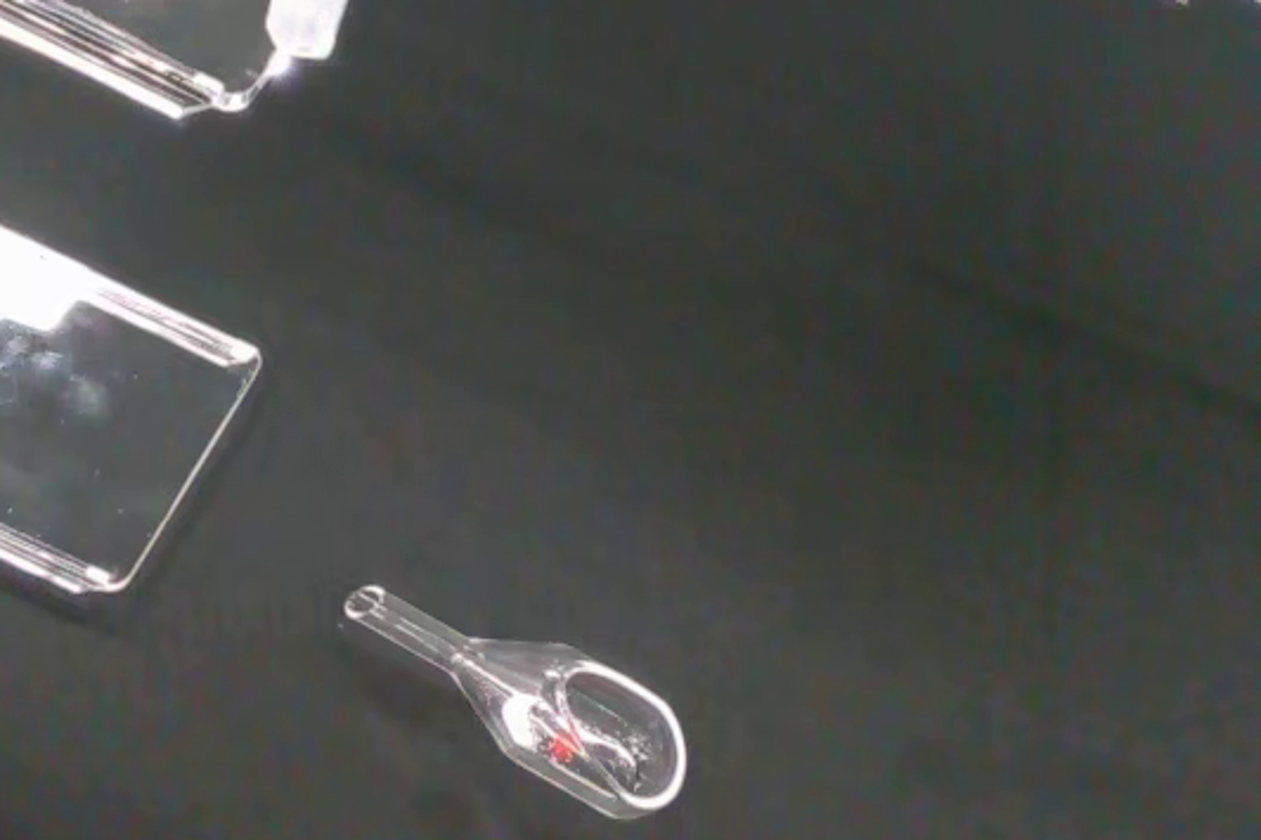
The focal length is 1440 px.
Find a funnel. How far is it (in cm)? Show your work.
Location: (564, 715)
Edges: (352, 597), (681, 782)
Apparent size = sqrt((681 - 352)^2 + (782 - 597)^2) = 377 px
Physical size: about 10.8 cm
Distance from the camera = focal length * physical size / apparent size = 1440 * 10.8 / 377 = 41.3 cm
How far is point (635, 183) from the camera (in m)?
0.571
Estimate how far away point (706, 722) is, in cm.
43.6
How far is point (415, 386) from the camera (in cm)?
47.8
